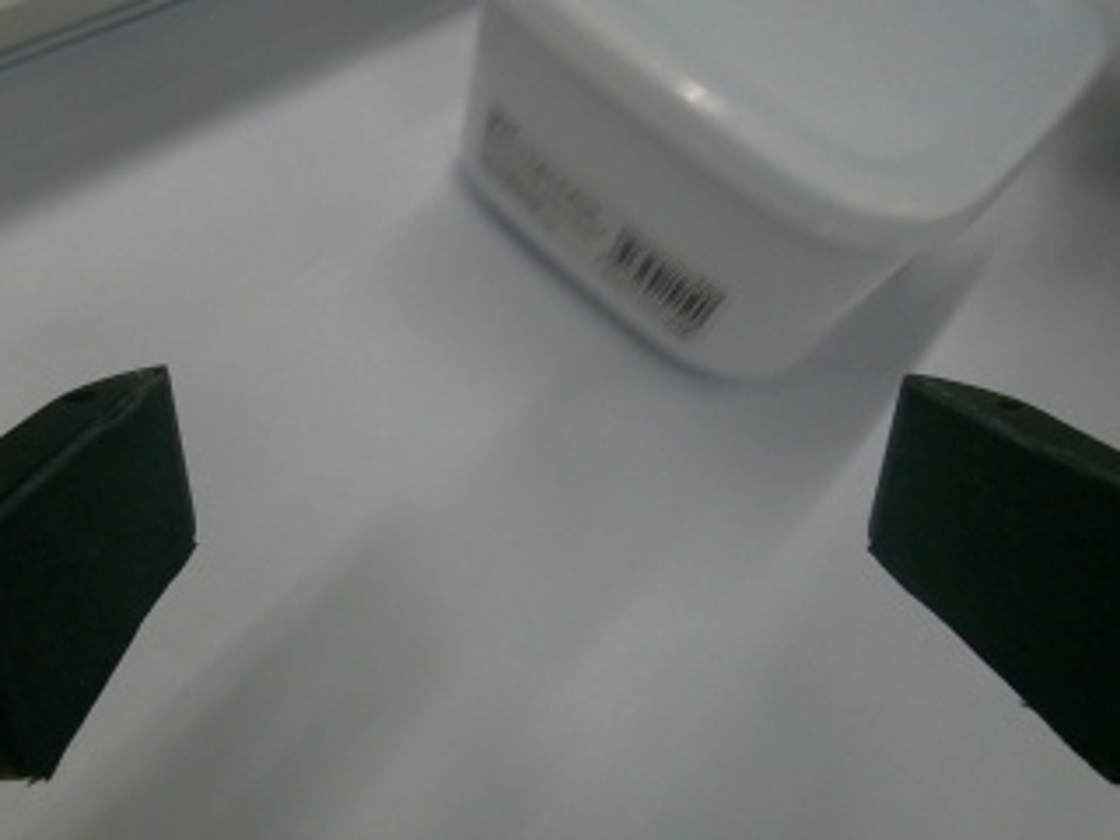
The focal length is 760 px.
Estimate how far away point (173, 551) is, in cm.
9.0
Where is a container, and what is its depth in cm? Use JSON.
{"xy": [733, 148], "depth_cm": 12.9}
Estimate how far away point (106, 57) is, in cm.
19.8
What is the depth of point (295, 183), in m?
0.190
